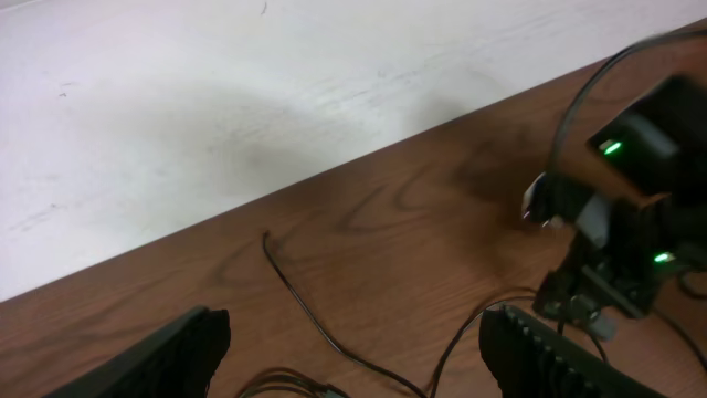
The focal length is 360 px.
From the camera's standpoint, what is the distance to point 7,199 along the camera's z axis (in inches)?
15.35

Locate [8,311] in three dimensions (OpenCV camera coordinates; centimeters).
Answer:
(-50.4, 16.2, 51.6)

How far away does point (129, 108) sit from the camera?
363mm

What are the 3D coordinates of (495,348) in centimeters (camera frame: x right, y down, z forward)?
(3.7, 3.9, 9.4)

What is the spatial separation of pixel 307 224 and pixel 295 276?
8.2 centimetres

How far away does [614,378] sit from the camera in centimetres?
5.9

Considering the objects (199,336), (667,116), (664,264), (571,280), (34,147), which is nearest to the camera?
(199,336)

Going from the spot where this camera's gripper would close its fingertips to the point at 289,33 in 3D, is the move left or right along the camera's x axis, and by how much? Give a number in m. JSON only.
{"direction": "left", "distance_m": 0.068}

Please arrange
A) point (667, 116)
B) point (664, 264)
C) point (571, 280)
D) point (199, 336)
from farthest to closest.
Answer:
point (571, 280) → point (664, 264) → point (667, 116) → point (199, 336)

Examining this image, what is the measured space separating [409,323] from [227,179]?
12.68 inches

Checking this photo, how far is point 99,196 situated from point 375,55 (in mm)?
382

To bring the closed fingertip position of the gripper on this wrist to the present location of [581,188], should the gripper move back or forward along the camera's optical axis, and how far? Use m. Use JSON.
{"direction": "forward", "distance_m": 0.230}

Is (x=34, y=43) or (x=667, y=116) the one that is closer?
(x=667, y=116)

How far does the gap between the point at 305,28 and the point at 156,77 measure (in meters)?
0.157

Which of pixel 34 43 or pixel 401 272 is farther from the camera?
pixel 401 272

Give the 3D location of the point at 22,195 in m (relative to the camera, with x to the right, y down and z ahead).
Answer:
(-0.369, -0.005, 0.393)

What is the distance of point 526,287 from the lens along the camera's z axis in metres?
0.486

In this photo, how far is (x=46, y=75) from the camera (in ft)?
1.008

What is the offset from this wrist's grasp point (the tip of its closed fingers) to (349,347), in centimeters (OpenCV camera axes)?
(-0.7, 15.8, 36.9)

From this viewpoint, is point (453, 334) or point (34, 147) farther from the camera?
point (453, 334)

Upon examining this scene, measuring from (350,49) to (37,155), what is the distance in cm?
35.0

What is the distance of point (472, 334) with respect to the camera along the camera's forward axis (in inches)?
18.21

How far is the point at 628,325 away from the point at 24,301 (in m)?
0.837

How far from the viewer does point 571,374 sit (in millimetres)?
62

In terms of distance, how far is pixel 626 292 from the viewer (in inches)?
11.51

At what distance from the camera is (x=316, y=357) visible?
1.512 ft

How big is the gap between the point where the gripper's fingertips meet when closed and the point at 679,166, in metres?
0.263
